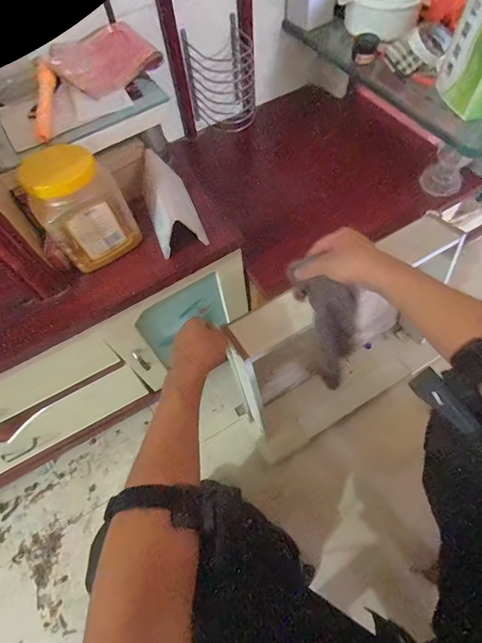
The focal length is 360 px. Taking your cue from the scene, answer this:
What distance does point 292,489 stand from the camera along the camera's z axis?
752mm

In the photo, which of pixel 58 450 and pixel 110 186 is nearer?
pixel 110 186

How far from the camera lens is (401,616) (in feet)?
2.10

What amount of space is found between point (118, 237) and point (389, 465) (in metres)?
0.74

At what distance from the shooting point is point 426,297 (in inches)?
14.82

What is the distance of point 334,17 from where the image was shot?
75.5cm

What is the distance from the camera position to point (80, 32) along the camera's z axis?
600 millimetres

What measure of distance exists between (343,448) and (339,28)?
0.92 metres

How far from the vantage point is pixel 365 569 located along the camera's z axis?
681 mm

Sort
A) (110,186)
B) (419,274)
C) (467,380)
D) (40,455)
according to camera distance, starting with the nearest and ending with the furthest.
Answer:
(467,380)
(419,274)
(110,186)
(40,455)

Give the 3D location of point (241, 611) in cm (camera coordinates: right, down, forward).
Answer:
(0.1, 31.5, 39.1)

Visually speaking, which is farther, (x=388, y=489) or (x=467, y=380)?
(x=388, y=489)

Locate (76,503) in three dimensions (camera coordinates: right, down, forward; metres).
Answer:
(-0.365, 0.404, 0.800)

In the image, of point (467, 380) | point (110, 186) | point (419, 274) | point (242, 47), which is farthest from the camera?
point (242, 47)

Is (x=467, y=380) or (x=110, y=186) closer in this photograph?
(x=467, y=380)

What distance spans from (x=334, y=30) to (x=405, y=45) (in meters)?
0.23

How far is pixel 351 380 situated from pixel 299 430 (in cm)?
18.4

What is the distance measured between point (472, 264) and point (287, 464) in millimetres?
835

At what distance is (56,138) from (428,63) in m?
0.63

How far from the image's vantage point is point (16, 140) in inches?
20.13

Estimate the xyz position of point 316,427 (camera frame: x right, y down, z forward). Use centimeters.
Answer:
(17.4, 24.4, 82.7)

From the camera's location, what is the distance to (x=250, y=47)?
73.2 cm

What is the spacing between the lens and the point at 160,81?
2.570 feet
